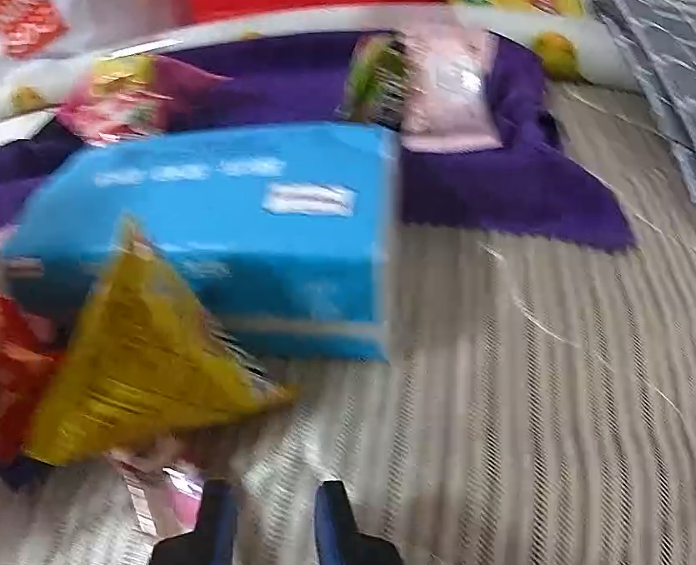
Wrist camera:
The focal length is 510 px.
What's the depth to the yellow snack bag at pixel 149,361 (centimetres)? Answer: Around 13.5 centimetres.
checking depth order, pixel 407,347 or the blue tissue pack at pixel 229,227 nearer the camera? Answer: That's the blue tissue pack at pixel 229,227.
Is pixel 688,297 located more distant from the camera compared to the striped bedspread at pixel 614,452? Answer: Yes
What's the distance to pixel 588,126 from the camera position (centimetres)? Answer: Depth: 32.8 centimetres.
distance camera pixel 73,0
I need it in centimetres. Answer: 39.1 centimetres.
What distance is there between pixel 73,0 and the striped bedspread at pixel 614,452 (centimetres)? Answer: Around 53.8 centimetres.
